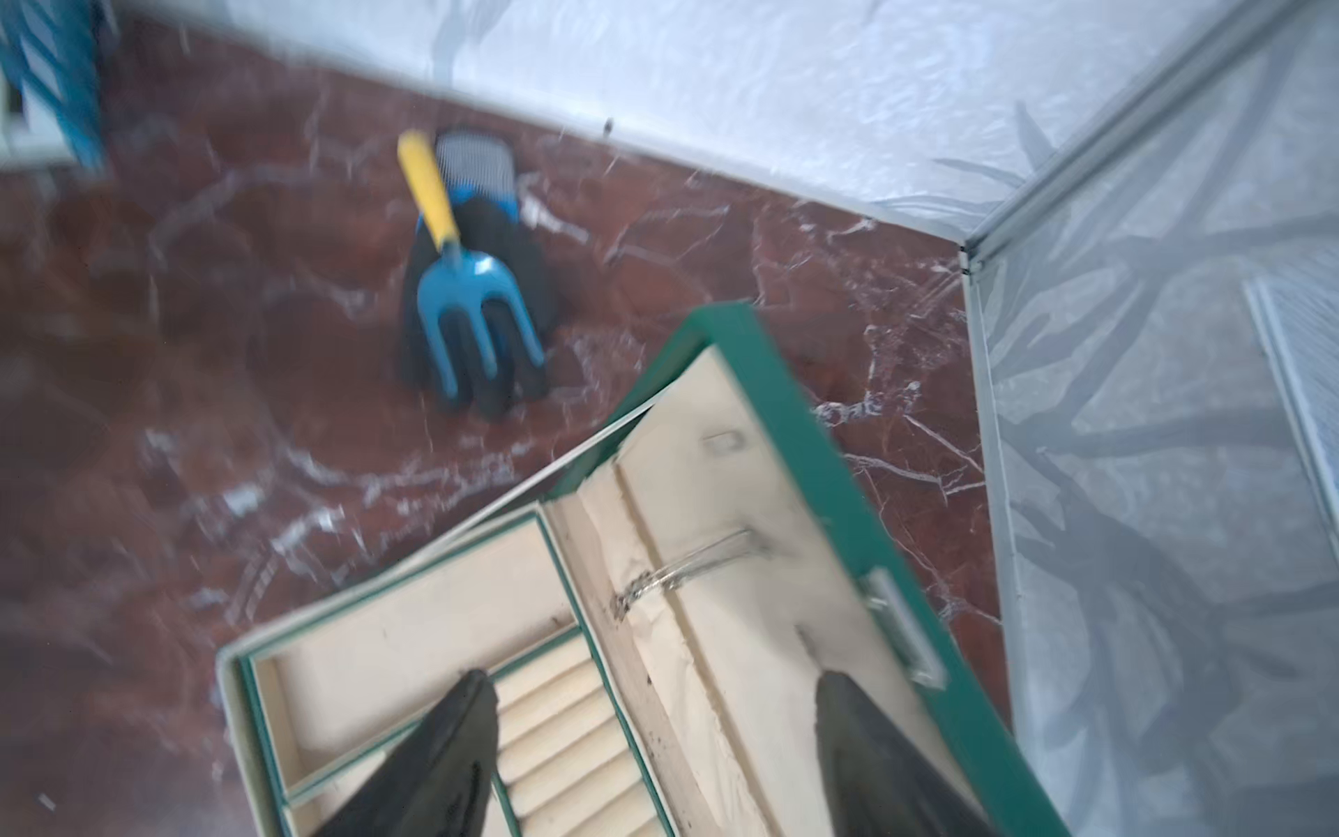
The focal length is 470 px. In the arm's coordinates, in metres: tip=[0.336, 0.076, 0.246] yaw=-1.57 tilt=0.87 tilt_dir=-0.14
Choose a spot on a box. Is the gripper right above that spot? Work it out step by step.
Box: at (657, 600)
Going straight down, the gripper lands at: (603, 651)
Offset right in the image ≈ 0.025 m
Offset up in the image ≈ 0.024 m
Image right, in the arm's axes = (cos(yaw), sin(yaw)) = (cos(-1.57), sin(-1.57)) = (0.001, -1.000)
Image up, in the arm's axes = (-sin(yaw), cos(yaw)) = (1.000, 0.001)
Move = offset right × image right + offset up × image up = 0.025 × (0.001, -1.000) + 0.024 × (1.000, 0.001) = (0.024, -0.025) m
Target = tip + move = (0.336, 0.076) + (0.024, -0.025) = (0.360, 0.051) m
Distance to move = √(0.024² + (-0.025)²) = 0.035 m
Lined up (within 0.02 m)? 0.035 ≥ 0.02, so no
